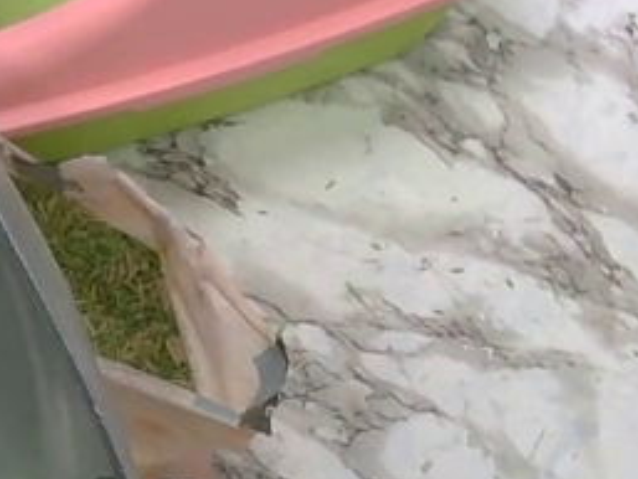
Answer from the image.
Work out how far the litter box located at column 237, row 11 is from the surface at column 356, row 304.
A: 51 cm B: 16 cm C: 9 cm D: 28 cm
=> B
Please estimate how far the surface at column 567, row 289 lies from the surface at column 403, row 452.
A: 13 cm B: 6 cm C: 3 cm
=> A
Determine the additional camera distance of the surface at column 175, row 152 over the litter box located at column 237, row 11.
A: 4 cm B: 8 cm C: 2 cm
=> B
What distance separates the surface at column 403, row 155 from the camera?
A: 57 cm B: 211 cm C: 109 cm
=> A
